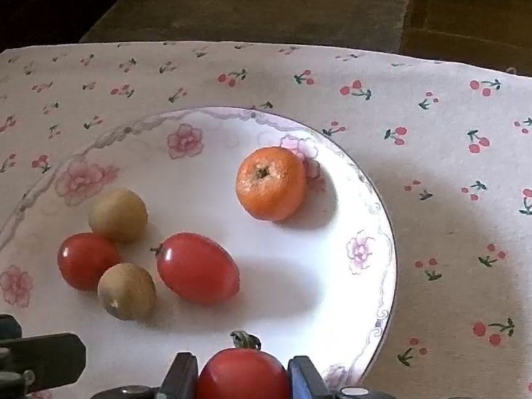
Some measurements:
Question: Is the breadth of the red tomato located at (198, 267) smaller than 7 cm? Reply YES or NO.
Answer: YES.

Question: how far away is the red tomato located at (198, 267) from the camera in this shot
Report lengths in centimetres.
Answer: About 20.6 cm.

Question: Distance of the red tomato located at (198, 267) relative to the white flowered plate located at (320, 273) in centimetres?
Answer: About 5.4 cm.

